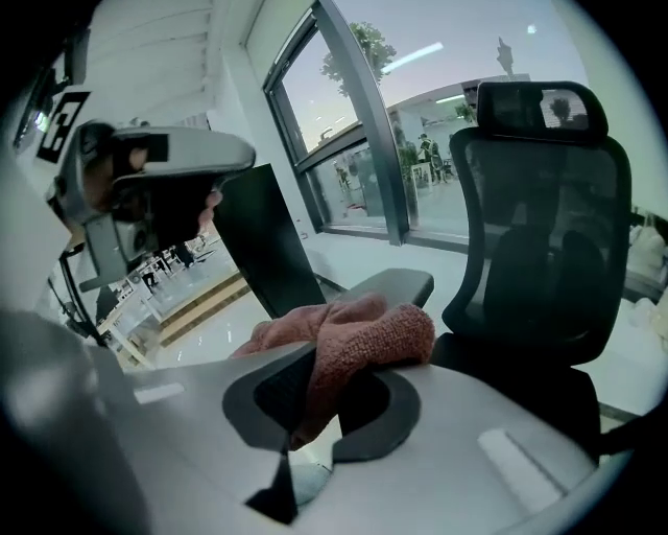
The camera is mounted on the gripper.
Give me the range from the camera to point [201, 218]. Roughly is fine. Answer in a sentence.
Answer: The camera is 11 cm from point [201, 218].
How far from the camera would you say point [277, 156] is? Roughly is fine. Tell me briefly.
Answer: Somewhere near 123 cm.
Between point [296, 168] and point [225, 160], what's the distance? Roughly is fine. Answer in a sentence.
Answer: It's about 154 cm.
Quick one: point [449, 165] or point [296, 168], which is farther out from the camera? Tell me briefly.
Answer: Point [296, 168], I'd say.
Depth comparison between point [397, 284] and point [401, 161]: which is farther? Answer in a sentence.
Answer: It's point [401, 161].
